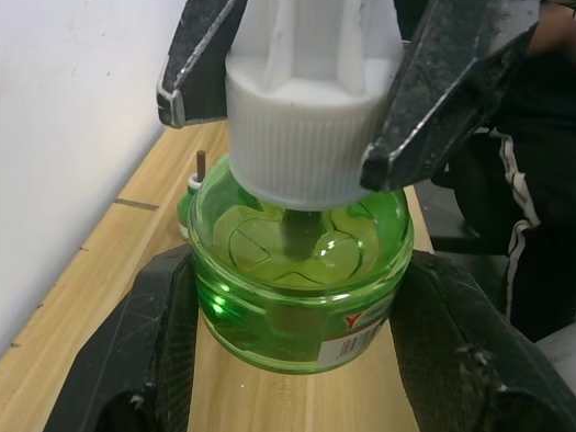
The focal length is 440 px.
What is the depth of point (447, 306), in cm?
6.8
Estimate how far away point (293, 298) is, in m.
0.07
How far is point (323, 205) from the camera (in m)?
0.07
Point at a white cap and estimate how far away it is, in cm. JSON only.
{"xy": [313, 61], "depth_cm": 5.6}
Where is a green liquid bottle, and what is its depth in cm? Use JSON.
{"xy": [297, 264], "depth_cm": 7.1}
